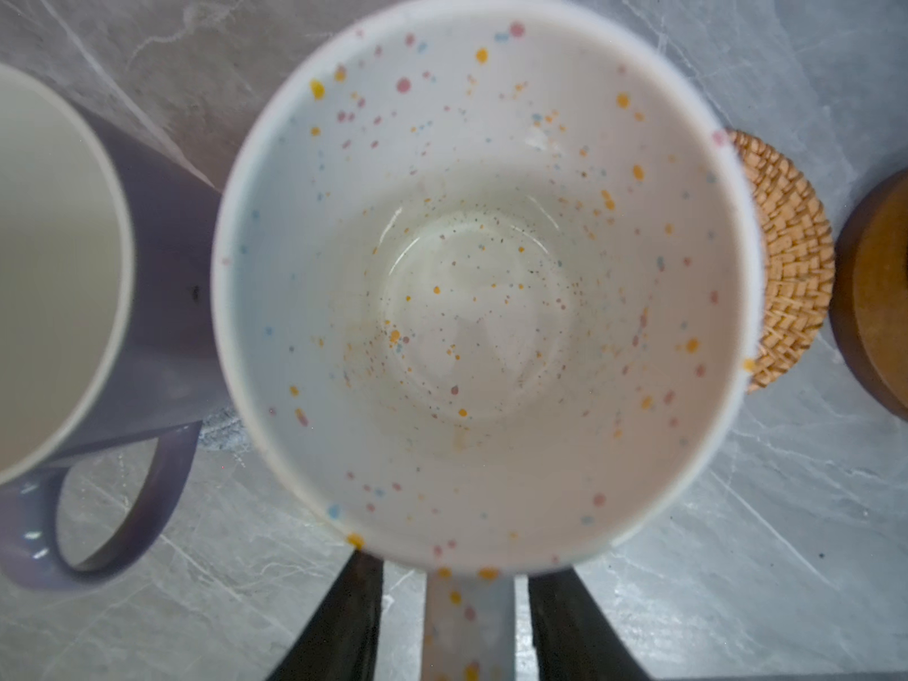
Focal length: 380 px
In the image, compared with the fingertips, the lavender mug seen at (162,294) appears higher.
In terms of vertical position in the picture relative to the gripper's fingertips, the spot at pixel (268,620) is further down.
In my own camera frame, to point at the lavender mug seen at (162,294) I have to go up.
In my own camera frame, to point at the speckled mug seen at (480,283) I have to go up.
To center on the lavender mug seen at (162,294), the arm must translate left.
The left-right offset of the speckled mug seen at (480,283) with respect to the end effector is 0.8 cm right.
